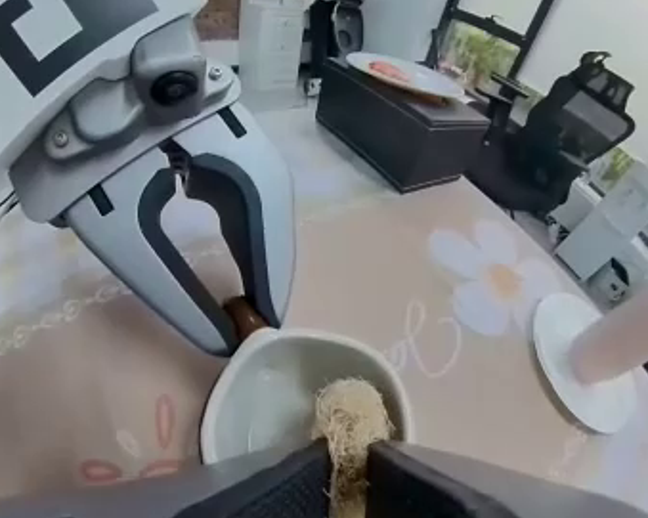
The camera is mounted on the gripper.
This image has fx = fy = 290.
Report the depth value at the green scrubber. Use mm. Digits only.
no green scrubber in view
